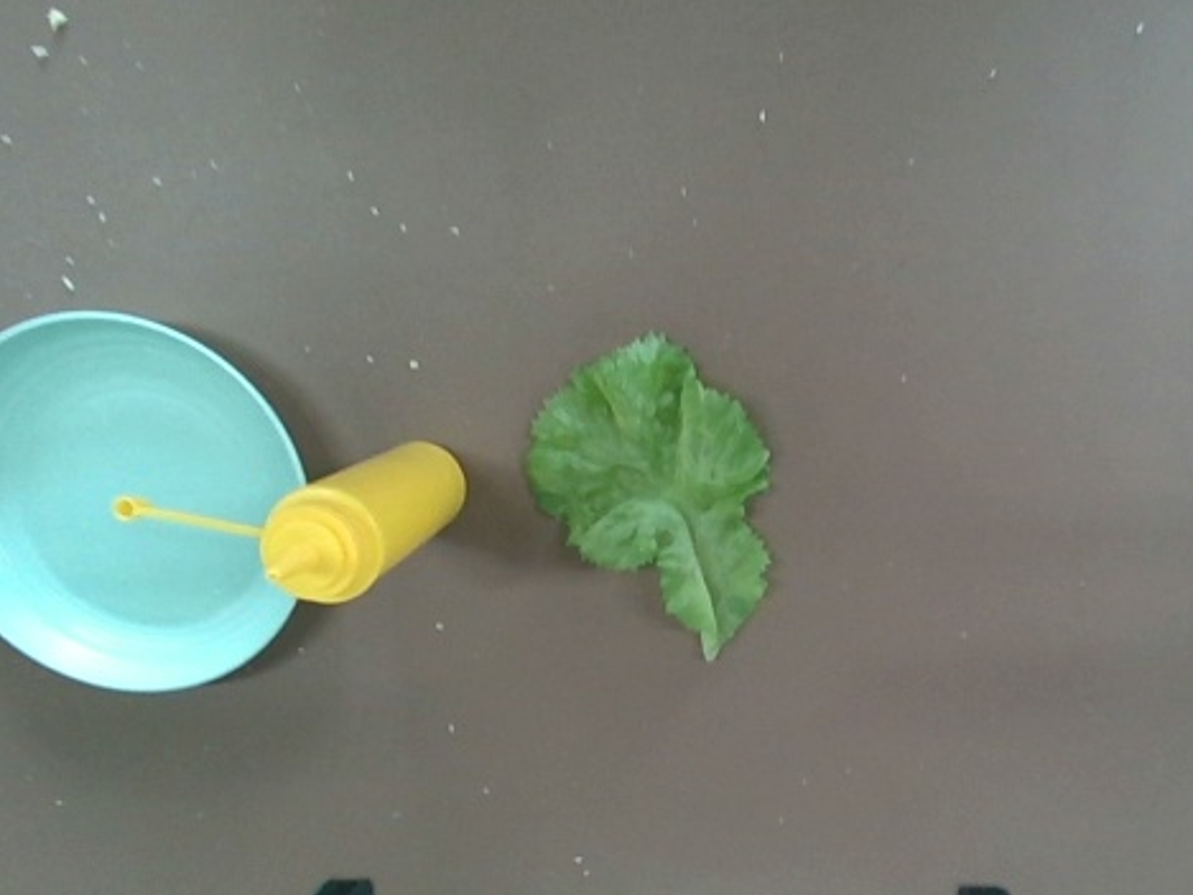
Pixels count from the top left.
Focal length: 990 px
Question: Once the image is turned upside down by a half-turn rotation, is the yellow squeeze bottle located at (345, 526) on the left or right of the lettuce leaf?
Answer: Right

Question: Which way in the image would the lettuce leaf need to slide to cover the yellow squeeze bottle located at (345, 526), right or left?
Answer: Left

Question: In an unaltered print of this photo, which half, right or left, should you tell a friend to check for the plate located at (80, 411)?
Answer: Left

